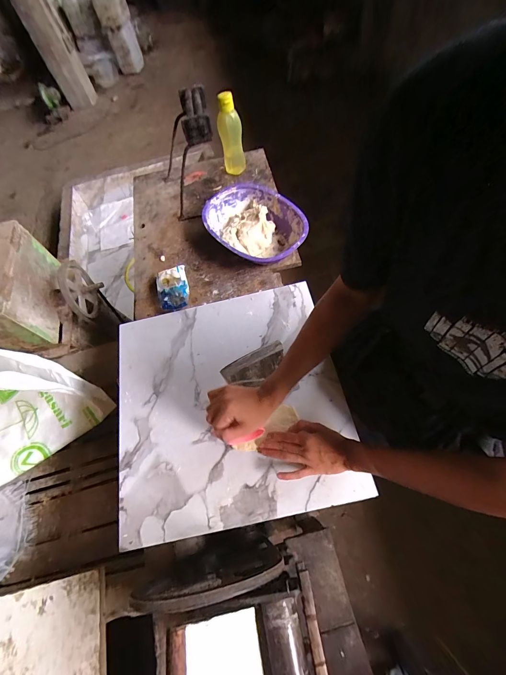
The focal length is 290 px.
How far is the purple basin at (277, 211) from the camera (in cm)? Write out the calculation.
Endpoints: (213, 195), (296, 250)
Actual span ≈ 28.0 cm
Span in the image = √((296 - 213)² + (250 - 195)²) = 100 px
Distance from the camera = focal length × actual span / span in the image = 290 × 28.0 / 100 = 81.2 cm
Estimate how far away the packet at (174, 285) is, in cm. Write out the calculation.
Endpoints: (168, 269), (177, 310)
Actual span ≈ 11.6 cm
Span in the image = √((177 - 168)² + (310 - 269)²) = 42 px
Distance from the camera = focal length × actual span / span in the image = 290 × 11.6 / 42 = 80.1 cm
